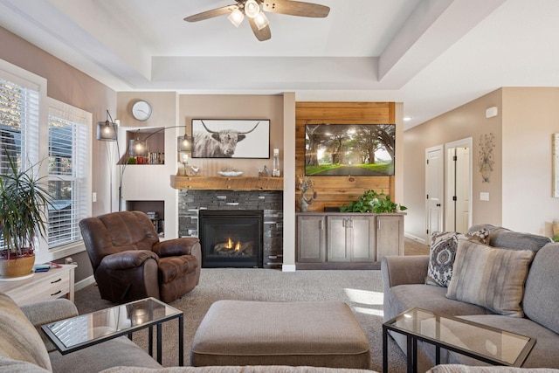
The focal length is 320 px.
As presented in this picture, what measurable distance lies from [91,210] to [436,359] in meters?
4.08

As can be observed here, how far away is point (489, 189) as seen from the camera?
186 inches

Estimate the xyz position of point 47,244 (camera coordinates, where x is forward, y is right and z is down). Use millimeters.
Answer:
(3338, -2429, 604)

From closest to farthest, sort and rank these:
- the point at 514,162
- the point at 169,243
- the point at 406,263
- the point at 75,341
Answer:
the point at 75,341 < the point at 406,263 < the point at 169,243 < the point at 514,162

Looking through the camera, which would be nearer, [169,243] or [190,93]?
[169,243]

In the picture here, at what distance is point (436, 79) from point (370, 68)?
93 cm

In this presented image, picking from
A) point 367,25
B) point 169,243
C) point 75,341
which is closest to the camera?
point 75,341

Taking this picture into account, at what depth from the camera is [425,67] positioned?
3.74 meters

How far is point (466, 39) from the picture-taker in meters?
3.12

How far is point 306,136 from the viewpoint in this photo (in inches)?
195

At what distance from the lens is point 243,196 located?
4.79 meters

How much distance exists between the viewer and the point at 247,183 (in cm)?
463

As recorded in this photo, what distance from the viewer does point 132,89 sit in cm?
457

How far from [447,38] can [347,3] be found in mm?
941

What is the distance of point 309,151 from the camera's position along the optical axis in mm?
4977

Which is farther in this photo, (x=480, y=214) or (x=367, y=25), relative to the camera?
(x=480, y=214)

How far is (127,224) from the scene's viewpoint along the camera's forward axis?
3.66 meters

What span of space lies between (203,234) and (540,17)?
447 cm

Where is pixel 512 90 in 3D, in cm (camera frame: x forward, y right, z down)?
(448, 328, -135)

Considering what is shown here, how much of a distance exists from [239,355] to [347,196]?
3.79 m

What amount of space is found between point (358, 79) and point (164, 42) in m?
2.34

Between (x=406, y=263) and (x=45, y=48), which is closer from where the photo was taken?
(x=406, y=263)

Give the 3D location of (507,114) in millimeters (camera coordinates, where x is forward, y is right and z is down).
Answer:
(4473, 3193, -1005)
